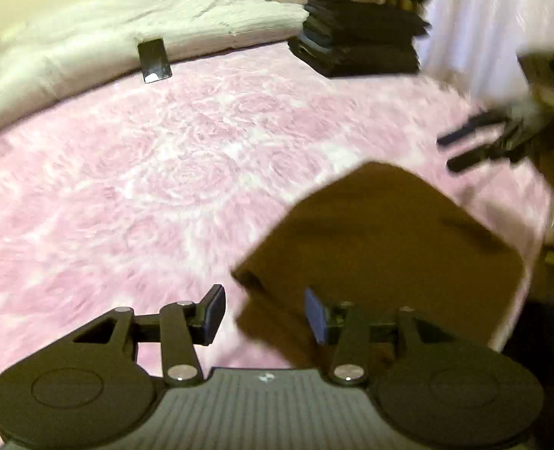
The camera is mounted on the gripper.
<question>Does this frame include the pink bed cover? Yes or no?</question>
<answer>yes</answer>
